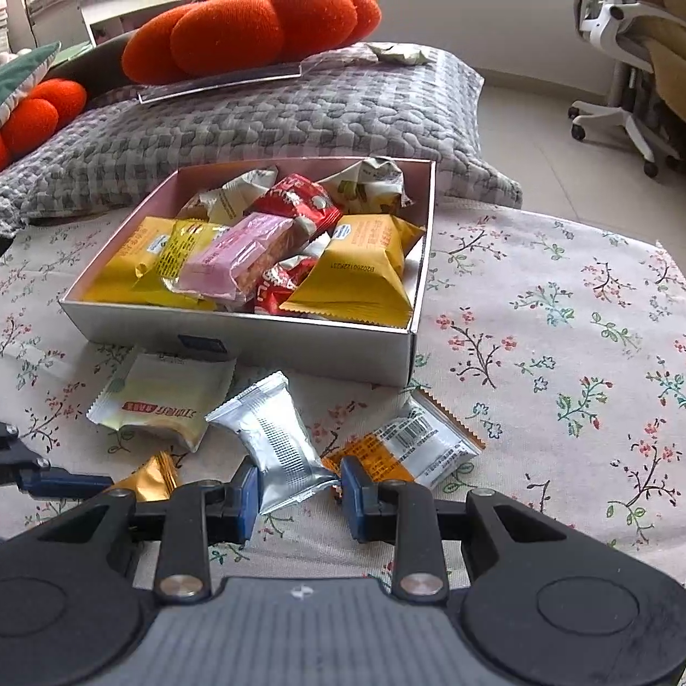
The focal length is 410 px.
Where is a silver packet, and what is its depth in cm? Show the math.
Location: (277, 440)
Edge pixels: (242, 391), (299, 502)
Apparent size = sqrt((299 - 242)^2 + (502 - 391)^2) = 125 px
Physical size ≈ 4.4 cm
Depth = focal length * physical size / apparent size = 410 * 4.4 / 125 = 14.4 cm
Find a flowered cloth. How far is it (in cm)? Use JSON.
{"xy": [577, 327], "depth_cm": 23.4}
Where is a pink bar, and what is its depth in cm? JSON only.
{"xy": [244, 256], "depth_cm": 22.5}
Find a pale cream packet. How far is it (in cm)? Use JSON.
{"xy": [164, 399], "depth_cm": 23.6}
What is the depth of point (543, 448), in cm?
19.2
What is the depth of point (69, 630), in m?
0.041
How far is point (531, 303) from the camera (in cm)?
25.2
